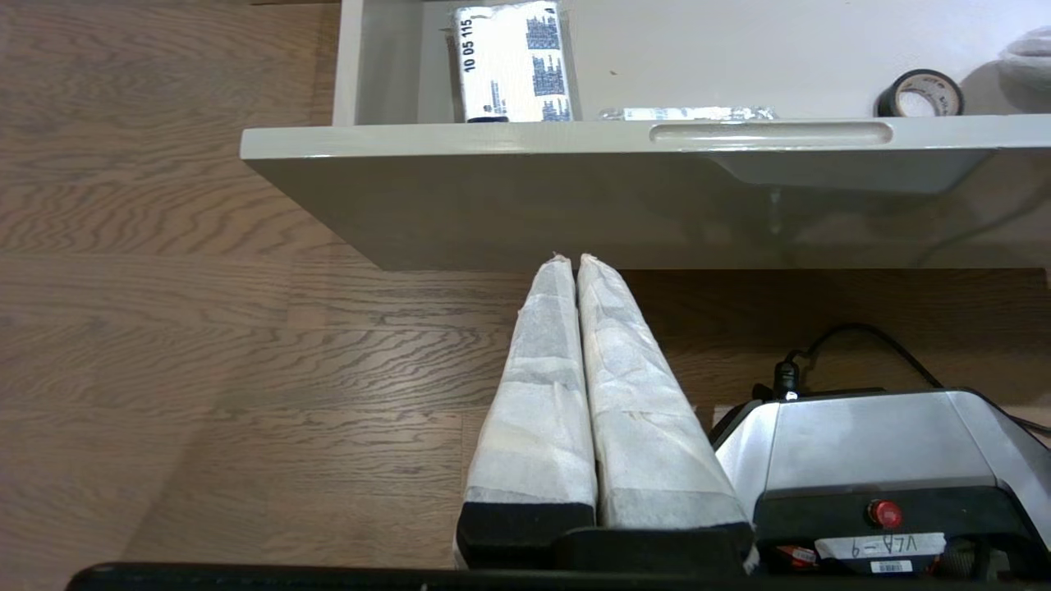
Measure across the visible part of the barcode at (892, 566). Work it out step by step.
Real size ≈ 4.0 cm
Endpoints: (871, 567), (911, 566)
Size in pixels = √((911 − 871)² + (567 − 566)²) = 40 px
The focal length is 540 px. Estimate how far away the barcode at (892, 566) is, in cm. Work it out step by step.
Depth = focal length × real size ÷ size in pixels = 540 × 4.0 ÷ 40 = 54.0 cm
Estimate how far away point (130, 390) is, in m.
0.87
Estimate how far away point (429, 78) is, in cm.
52.1
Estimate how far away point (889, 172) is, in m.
0.29
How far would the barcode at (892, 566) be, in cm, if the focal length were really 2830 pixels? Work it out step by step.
Depth = focal length × real size ÷ size in pixels = 2830 × 4.0 ÷ 40 = 283.0 cm
